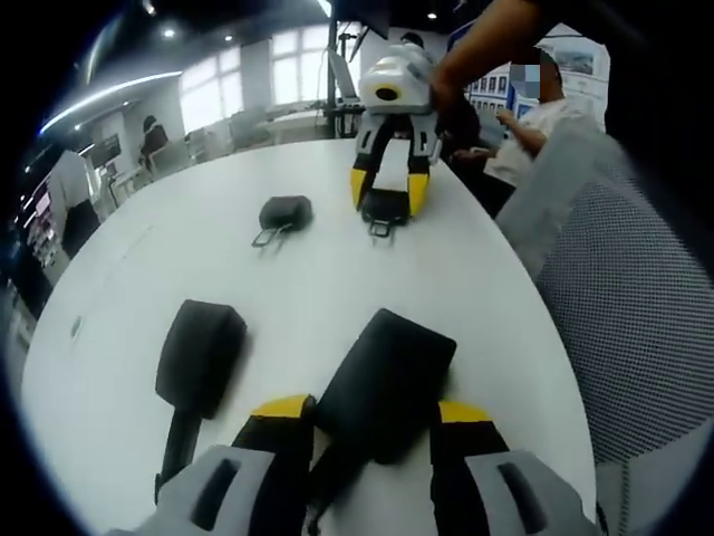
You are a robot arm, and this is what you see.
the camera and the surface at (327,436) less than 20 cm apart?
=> yes
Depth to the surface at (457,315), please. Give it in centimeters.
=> 16.9 cm
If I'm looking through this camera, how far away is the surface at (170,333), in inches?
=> 4.6 in
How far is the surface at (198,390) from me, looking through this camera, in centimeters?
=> 10.0 cm
